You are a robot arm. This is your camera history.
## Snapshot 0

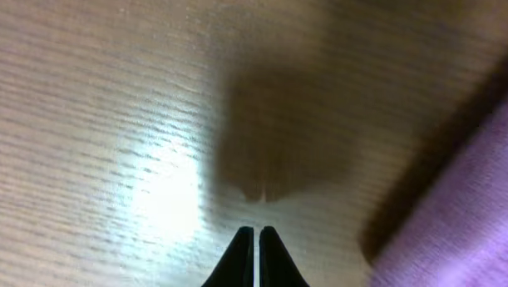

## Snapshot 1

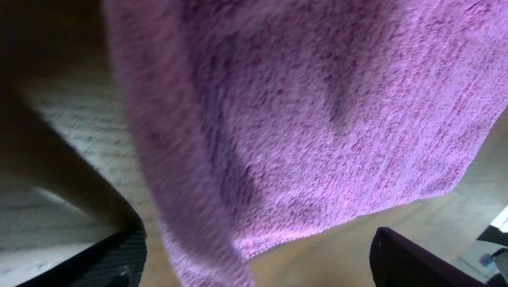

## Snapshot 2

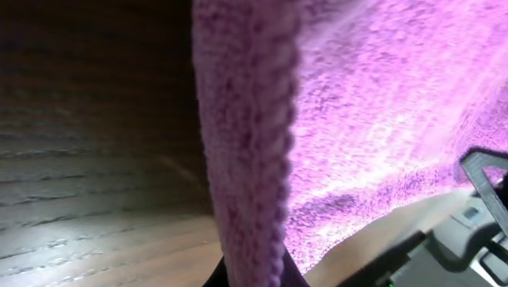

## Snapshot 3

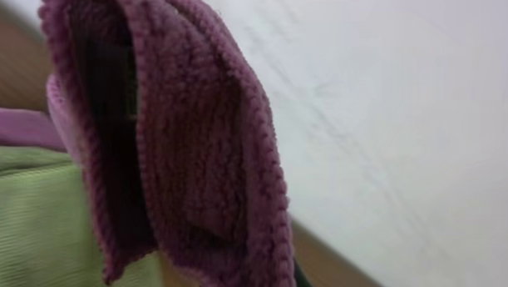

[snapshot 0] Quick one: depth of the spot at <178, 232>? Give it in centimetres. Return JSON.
{"estimate_cm": 11.6}
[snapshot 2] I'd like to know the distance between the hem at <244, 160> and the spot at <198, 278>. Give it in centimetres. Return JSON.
{"estimate_cm": 8.4}
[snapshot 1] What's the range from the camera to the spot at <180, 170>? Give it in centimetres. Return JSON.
{"estimate_cm": 8.4}
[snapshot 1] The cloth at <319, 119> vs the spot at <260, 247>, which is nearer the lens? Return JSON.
{"estimate": "cloth at <319, 119>"}
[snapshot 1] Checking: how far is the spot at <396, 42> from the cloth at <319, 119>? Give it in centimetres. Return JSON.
{"estimate_cm": 4.1}
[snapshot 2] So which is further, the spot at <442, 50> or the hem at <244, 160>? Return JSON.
{"estimate": "spot at <442, 50>"}
